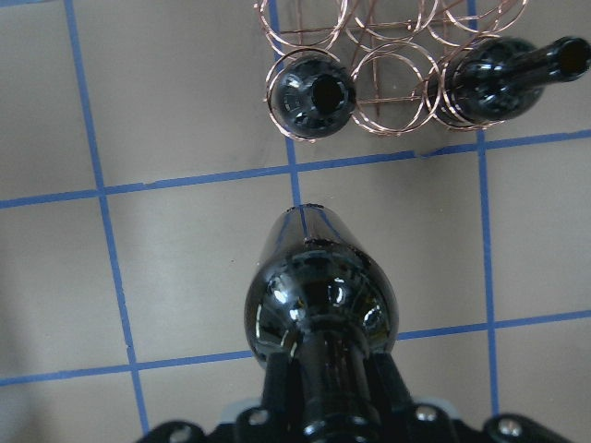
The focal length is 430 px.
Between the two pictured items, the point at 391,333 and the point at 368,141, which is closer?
the point at 391,333

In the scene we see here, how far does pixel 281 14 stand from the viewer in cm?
51.7

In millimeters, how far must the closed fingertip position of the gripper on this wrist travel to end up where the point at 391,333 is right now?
45

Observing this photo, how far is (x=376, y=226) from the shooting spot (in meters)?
0.554

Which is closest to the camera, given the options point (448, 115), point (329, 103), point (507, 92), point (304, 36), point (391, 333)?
point (391, 333)

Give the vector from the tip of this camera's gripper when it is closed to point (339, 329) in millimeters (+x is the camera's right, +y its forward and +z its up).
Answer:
(4, 1, 17)

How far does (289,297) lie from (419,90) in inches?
16.73

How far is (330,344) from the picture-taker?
0.491 ft

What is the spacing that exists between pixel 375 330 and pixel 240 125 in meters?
0.403

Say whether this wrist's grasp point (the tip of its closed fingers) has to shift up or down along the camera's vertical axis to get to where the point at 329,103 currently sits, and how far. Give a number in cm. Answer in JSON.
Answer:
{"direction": "up", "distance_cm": 13.6}

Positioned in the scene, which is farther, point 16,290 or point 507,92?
point 16,290

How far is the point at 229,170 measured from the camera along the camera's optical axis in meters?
0.543

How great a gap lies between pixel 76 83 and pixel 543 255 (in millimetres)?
632

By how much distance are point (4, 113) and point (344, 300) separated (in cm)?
54.8

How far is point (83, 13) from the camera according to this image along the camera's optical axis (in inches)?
20.24

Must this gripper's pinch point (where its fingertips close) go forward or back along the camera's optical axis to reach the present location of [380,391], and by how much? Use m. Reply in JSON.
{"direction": "back", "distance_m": 0.034}

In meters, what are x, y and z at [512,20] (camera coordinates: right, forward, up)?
(0.256, 0.509, 0.239)

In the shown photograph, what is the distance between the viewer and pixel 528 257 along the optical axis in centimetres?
56.2

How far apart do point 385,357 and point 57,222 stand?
53.3cm

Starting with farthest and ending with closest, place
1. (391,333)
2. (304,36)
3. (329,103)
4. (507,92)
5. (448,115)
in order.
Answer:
(304,36) > (448,115) > (507,92) > (329,103) > (391,333)

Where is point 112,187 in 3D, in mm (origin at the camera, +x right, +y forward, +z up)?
(-235, 545, 43)

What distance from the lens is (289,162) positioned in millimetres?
542

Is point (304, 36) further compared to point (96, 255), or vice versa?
point (96, 255)

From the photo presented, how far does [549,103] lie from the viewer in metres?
0.534

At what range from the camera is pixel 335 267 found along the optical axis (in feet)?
0.619

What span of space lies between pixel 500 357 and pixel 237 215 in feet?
1.322

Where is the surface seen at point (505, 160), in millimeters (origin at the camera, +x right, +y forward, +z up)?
(263, 543, 78)
